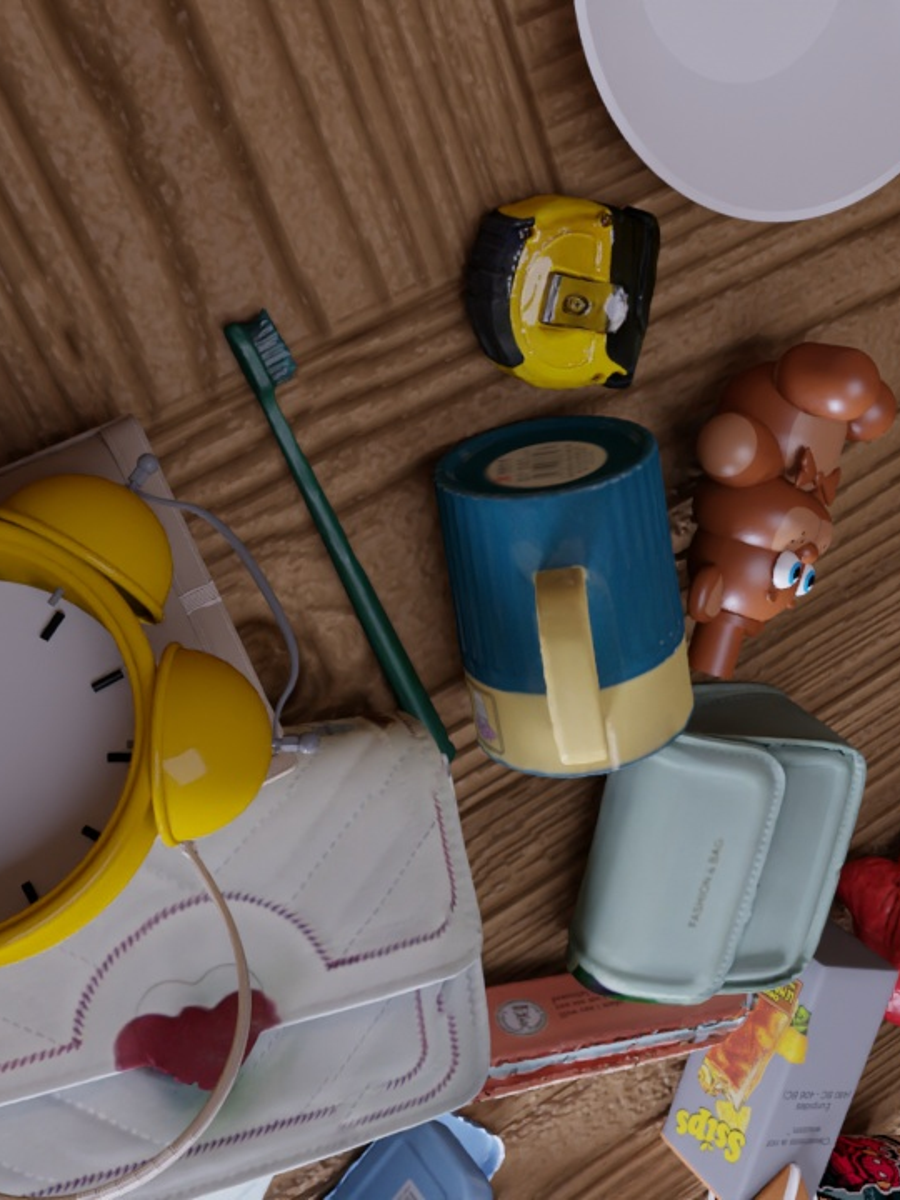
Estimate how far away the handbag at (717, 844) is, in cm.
63.6
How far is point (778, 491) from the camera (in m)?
0.543
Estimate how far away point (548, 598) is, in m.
0.489
